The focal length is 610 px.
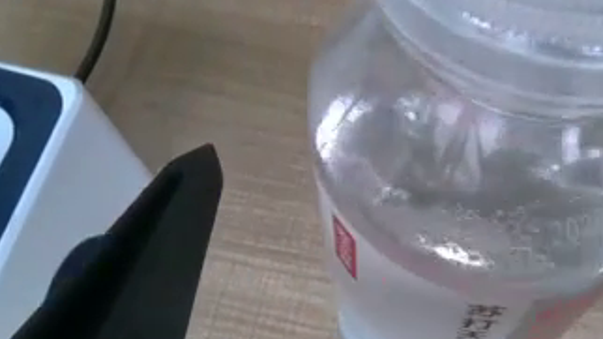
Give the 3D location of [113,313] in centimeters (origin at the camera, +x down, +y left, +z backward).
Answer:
(1.8, 2.3, -8.2)

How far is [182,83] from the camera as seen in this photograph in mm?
286

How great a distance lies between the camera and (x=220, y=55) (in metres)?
0.293

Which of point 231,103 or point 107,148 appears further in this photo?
point 231,103

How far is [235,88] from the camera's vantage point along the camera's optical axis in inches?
11.12

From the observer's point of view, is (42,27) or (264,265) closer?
(264,265)

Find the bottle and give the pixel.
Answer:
(515, 214)

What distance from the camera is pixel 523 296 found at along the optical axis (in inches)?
3.16

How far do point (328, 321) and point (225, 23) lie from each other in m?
0.154

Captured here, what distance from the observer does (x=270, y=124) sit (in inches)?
10.66

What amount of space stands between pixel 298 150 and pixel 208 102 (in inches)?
1.85

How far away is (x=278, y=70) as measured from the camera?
286 mm

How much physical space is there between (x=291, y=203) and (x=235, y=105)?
0.181 feet

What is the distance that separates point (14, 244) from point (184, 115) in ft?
0.360

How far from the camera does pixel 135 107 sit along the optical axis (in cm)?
28.2

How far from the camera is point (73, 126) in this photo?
195 mm

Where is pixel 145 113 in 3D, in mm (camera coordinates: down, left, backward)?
(-24, 65, -280)
